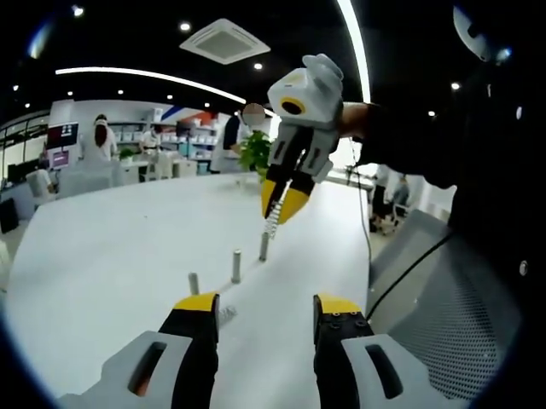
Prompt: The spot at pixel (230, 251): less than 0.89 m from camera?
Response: Yes.

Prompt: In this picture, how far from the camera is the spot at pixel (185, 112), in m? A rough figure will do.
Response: 4.06

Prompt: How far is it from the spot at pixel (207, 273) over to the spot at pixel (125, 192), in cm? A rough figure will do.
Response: 77

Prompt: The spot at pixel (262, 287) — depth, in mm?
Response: 270

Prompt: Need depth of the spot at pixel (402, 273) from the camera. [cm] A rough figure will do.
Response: 24

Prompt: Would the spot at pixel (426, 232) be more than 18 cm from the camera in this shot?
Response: Yes.

